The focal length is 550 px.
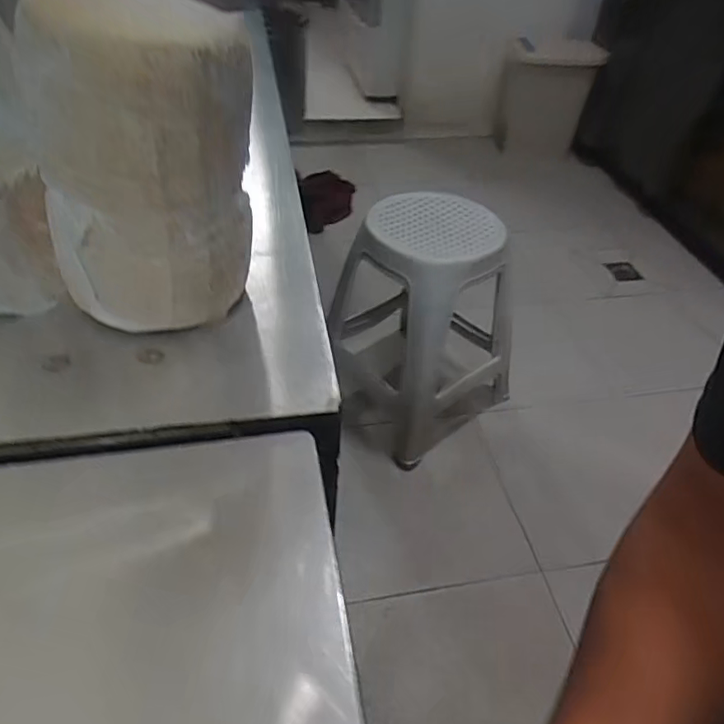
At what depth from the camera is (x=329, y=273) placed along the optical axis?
6.000ft

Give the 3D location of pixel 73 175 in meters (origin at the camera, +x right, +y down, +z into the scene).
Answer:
(-0.128, -0.083, 0.243)

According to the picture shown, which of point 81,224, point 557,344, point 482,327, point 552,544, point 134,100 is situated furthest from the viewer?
point 557,344

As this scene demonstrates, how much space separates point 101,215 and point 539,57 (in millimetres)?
2353

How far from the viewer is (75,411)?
31.4cm

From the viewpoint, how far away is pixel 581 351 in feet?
4.762

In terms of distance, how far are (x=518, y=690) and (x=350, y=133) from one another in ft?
6.896

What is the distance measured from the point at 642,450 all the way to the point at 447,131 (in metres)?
1.530

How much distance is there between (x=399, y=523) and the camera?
45.43 inches

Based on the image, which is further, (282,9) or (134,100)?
(282,9)

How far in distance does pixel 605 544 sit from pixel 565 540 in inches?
3.32

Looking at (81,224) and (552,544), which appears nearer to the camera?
(81,224)

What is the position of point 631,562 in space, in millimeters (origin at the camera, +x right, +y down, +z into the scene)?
(167, 124, 347)

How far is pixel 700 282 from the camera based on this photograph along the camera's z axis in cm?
173.6

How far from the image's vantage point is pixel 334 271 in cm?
183.6

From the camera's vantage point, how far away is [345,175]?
2485mm

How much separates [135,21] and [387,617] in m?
0.946

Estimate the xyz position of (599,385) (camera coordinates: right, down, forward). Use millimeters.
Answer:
(599, 58, 1400)

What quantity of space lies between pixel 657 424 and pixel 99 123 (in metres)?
1.398

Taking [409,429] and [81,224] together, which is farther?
[409,429]

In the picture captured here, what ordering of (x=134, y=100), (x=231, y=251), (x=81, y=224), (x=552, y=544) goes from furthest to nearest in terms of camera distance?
1. (x=552, y=544)
2. (x=231, y=251)
3. (x=81, y=224)
4. (x=134, y=100)

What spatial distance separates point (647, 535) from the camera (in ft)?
1.128

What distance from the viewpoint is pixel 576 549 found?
117.8 centimetres
